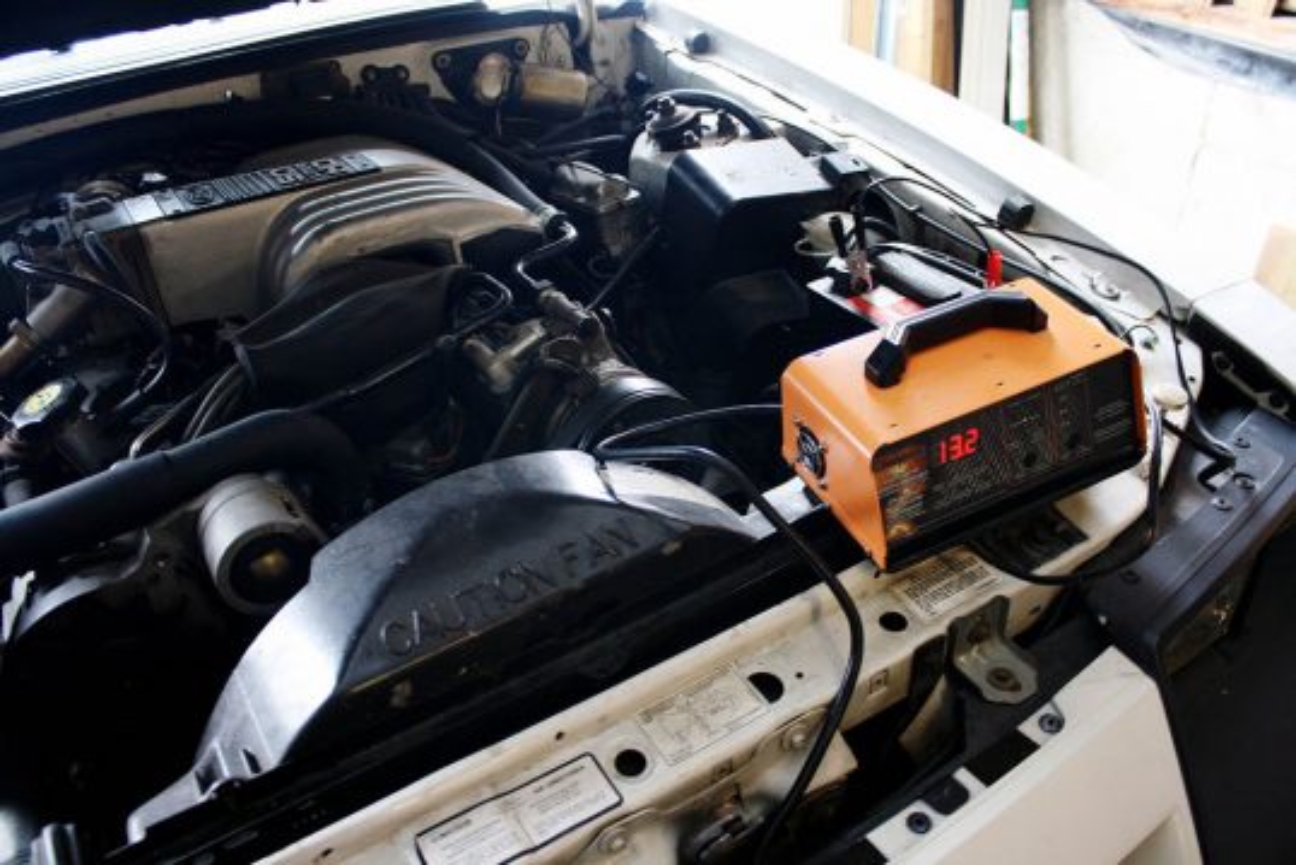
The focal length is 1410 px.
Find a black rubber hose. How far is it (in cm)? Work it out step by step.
Position in the image: (716, 104)
Edge pixels: (656, 92), (772, 131)
Span in pixels = sqrt((772 - 656)^2 + (131 - 92)^2) = 122 px
Actual span: about 13.4 cm
Depth = focal length * actual span / span in pixels = 1410 * 13.4 / 122 = 154.9 cm
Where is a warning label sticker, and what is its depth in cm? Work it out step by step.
Position in the image: (702, 714)
Edge pixels: (649, 738), (755, 690)
Span in pixels = sqrt((755 - 649)^2 + (738 - 690)^2) = 116 px
Actual span: about 7.9 cm
Depth = focal length * actual span / span in pixels = 1410 * 7.9 / 116 = 96.0 cm
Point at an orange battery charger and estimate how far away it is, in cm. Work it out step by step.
Position in the image: (962, 420)
Edge pixels: (788, 459), (1135, 372)
Span in pixels = sqrt((1135 - 788)^2 + (459 - 372)^2) = 358 px
Actual span: about 26.2 cm
Depth = focal length * actual span / span in pixels = 1410 * 26.2 / 358 = 103.2 cm
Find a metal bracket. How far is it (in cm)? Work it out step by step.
Position in the image: (991, 656)
Edge pixels: (969, 613), (1020, 702)
Span in pixels = sqrt((1020 - 969)^2 + (702 - 613)^2) = 103 px
Actual span: about 7.7 cm
Depth = focal length * actual span / span in pixels = 1410 * 7.7 / 103 = 105.4 cm
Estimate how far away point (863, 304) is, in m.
1.205
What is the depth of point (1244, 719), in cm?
113.6
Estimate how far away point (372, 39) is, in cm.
167.8
